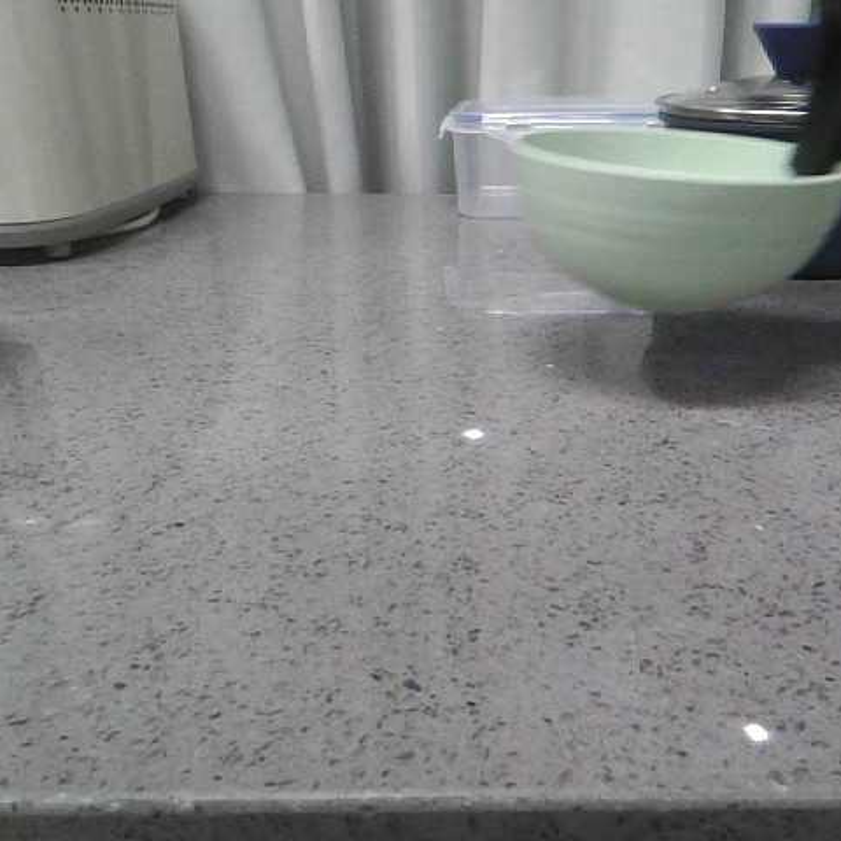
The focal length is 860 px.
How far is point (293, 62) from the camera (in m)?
0.780
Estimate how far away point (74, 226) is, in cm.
52.1
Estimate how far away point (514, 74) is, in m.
0.727
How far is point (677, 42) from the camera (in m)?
0.712
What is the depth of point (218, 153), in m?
0.737
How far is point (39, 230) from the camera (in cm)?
50.7
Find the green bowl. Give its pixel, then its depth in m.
(699, 221), 0.284 m
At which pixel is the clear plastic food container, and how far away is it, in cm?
(479, 130), 61.6 cm
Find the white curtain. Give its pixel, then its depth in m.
(293, 97), 0.788 m
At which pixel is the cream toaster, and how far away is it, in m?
(83, 128), 0.519 m
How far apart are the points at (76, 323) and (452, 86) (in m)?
0.402
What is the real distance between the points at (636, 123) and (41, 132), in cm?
38.0
